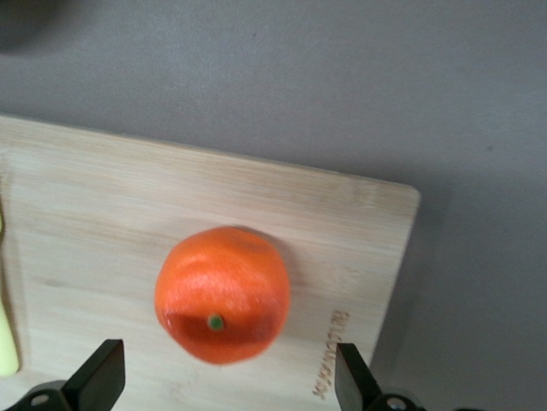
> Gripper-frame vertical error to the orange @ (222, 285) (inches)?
up 1.3 in
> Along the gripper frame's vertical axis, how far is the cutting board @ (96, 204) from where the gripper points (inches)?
up 2.8 in
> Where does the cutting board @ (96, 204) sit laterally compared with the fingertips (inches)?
left 3.5 in
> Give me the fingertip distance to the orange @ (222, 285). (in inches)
1.4 in
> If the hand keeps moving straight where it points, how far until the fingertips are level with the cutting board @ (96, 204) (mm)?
70 mm
